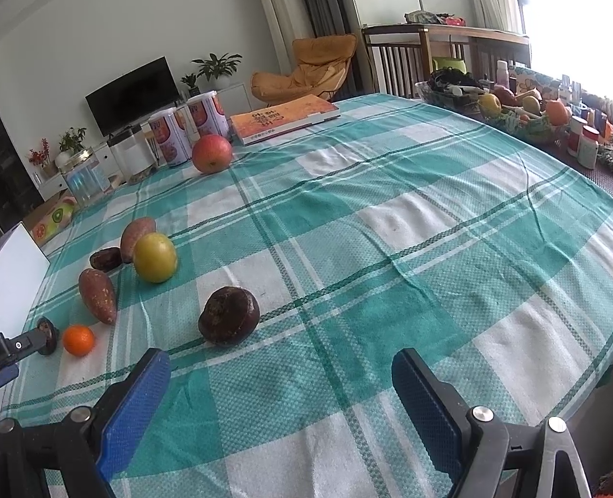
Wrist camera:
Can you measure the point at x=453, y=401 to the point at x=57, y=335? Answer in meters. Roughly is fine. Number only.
0.37
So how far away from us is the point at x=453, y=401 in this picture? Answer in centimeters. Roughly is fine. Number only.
8
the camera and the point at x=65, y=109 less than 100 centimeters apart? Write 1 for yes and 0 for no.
0
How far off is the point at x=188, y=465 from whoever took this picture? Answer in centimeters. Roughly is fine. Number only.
14
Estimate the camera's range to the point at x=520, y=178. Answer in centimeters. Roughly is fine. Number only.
30
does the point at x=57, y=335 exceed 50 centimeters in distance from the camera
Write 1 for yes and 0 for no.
0
